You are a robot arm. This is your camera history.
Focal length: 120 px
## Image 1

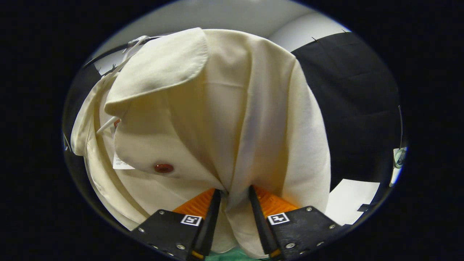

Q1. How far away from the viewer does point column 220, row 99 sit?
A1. 9.1cm

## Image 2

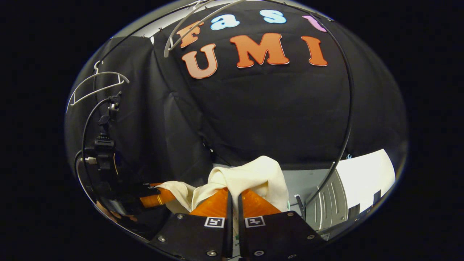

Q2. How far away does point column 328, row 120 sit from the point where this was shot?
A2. 64.6cm

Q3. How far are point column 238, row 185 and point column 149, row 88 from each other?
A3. 101.5cm

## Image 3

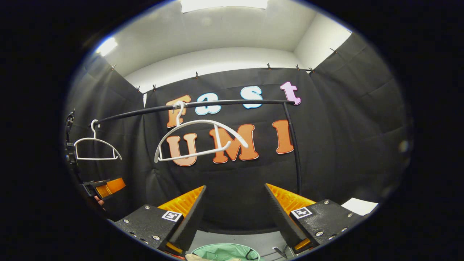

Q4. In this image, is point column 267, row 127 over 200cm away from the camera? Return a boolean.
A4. false

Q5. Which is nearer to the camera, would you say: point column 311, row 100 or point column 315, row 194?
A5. point column 315, row 194

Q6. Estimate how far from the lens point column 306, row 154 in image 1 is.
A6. 8.6cm

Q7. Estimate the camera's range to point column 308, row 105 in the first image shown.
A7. 8.5cm

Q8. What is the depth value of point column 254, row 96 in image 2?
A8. 74.2cm

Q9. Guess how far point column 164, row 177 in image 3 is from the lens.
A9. 85.3cm

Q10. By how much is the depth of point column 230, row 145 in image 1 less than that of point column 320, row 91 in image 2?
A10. 48.4cm

